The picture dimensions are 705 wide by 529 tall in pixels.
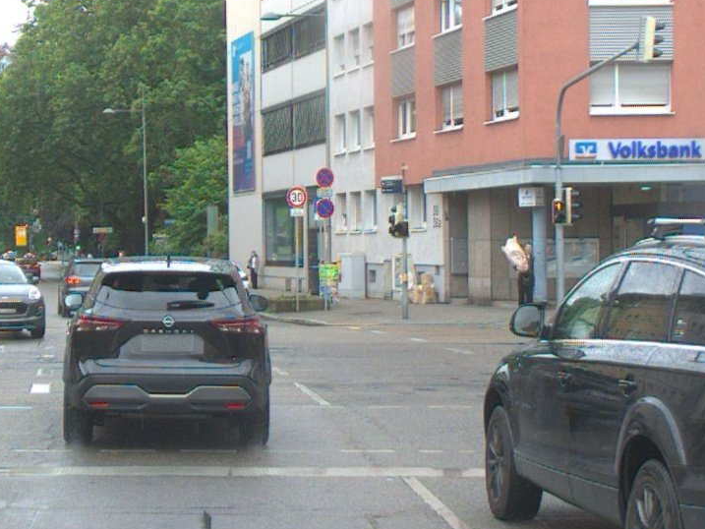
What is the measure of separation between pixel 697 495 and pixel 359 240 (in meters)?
49.7

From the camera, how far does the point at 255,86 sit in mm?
70763

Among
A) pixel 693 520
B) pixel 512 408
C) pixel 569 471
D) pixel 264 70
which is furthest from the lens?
pixel 264 70

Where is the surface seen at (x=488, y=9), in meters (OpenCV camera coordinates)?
(3.73, -6.74, 44.58)

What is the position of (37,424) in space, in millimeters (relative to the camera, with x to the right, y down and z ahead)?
(-3105, 1504, 15482)

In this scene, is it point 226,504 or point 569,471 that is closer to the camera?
point 569,471

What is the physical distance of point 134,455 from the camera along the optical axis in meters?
13.2

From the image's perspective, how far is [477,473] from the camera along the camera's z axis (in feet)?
41.4

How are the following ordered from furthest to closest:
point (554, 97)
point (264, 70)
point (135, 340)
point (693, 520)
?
point (264, 70), point (554, 97), point (135, 340), point (693, 520)

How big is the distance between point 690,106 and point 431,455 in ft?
101

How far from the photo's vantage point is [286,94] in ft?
216

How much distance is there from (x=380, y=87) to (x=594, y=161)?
1251 cm

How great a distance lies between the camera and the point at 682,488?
7.15 meters

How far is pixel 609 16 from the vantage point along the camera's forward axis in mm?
42417

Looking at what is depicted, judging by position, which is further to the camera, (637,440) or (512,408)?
(512,408)

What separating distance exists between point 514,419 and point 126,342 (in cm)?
400

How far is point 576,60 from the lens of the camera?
139ft

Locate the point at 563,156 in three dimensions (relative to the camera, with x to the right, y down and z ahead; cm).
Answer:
(551, -268, 4231)

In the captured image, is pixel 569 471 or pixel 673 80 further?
pixel 673 80

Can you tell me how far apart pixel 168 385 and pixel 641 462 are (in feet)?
19.1

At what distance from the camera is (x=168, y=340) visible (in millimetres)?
12892

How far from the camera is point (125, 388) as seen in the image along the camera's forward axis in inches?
503

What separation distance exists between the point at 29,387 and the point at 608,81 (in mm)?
25809
